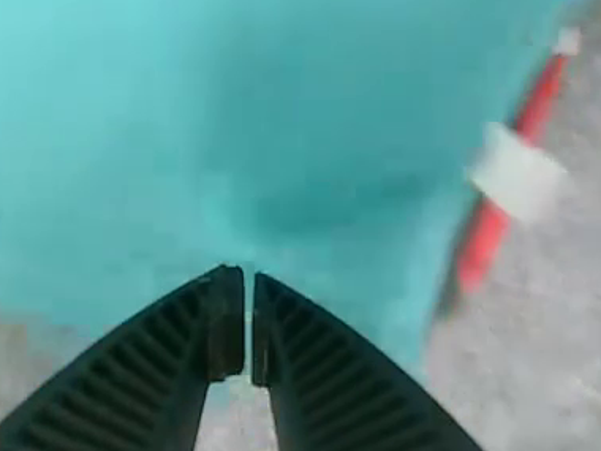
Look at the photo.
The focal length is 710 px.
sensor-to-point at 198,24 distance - 15cm.
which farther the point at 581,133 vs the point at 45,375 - The point at 45,375.
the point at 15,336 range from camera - 21cm.
